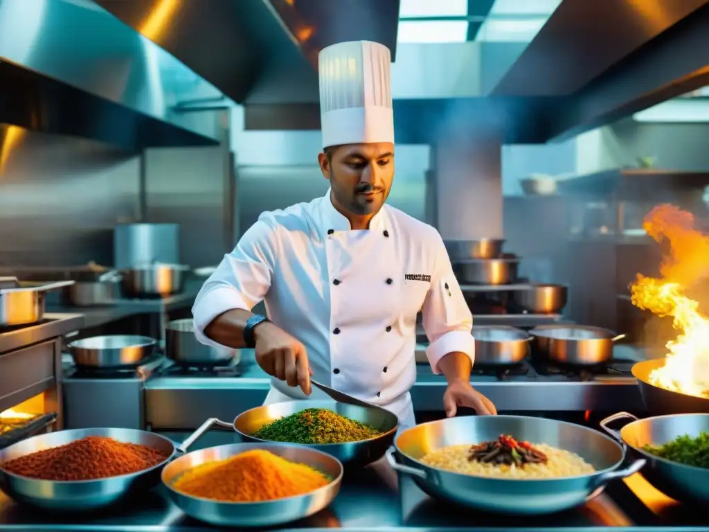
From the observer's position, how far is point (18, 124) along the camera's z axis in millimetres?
3594

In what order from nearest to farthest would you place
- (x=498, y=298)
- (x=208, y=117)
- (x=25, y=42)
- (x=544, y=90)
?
(x=25, y=42), (x=544, y=90), (x=498, y=298), (x=208, y=117)

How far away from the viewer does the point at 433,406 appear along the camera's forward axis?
2.77 meters

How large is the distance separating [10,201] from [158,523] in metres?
3.66

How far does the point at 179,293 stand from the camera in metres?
4.19

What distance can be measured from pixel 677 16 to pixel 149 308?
10.5ft

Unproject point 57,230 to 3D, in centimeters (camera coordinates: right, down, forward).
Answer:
(-199, -24, 434)

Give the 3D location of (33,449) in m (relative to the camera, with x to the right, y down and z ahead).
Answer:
(-0.65, 0.37, 1.31)

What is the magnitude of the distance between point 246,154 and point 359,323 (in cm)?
294

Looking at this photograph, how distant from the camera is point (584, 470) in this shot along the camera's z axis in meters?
1.16

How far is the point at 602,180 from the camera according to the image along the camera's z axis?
509 cm

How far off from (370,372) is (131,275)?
2456mm

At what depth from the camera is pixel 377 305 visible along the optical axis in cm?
200

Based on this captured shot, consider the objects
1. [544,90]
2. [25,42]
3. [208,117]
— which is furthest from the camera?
[208,117]

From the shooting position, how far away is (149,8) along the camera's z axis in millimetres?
2043

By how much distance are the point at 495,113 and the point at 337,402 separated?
9.63 ft

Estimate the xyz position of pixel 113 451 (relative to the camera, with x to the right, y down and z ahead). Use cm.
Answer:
(-44, 34, 119)

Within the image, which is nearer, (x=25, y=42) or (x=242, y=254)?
(x=242, y=254)

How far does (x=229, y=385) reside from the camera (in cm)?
277

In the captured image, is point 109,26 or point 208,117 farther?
point 208,117

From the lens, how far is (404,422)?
203cm

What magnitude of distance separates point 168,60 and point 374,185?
8.24 ft

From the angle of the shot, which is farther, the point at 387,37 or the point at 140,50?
the point at 140,50
